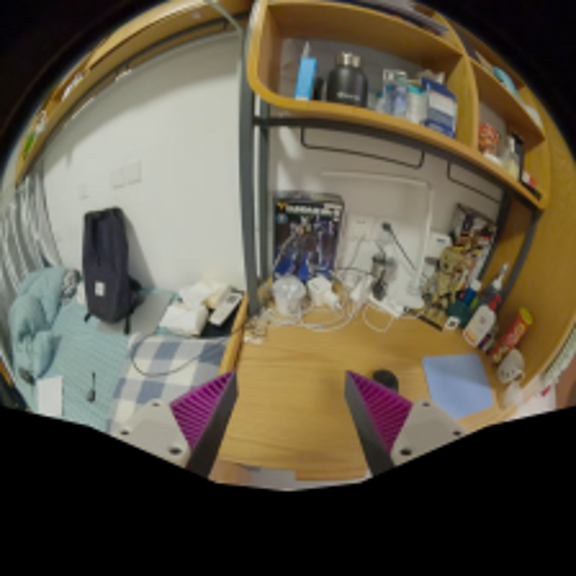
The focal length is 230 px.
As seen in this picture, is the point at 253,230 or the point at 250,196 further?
the point at 253,230

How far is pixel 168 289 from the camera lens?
37.84 inches

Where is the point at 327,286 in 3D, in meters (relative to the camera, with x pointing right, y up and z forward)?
(0.121, 0.002, 0.685)

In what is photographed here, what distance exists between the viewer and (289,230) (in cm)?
63.7

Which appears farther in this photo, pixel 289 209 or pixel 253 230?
pixel 289 209

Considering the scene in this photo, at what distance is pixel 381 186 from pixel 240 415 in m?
0.722

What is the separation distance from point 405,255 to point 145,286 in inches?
45.57

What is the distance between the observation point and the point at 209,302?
788 mm

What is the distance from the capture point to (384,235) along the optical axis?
675 mm

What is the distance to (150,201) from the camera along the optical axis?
0.700m

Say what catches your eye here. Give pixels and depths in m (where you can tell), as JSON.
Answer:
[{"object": "blue-grey mat", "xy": [459, 387], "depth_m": 0.444}, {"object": "wooden desk", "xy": [297, 374], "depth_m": 0.520}, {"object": "mouse", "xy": [384, 379]}, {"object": "wooden shelf", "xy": [384, 122], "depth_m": 0.288}]

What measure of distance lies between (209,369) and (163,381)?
14.4 cm

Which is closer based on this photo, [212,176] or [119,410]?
[119,410]

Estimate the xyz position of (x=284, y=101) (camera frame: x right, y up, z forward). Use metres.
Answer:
(-0.007, 0.299, 0.268)

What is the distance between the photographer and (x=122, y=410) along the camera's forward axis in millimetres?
421

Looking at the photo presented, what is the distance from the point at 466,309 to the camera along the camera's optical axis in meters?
0.638

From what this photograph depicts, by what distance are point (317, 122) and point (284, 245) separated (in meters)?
0.373

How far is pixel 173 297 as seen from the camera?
3.011 feet
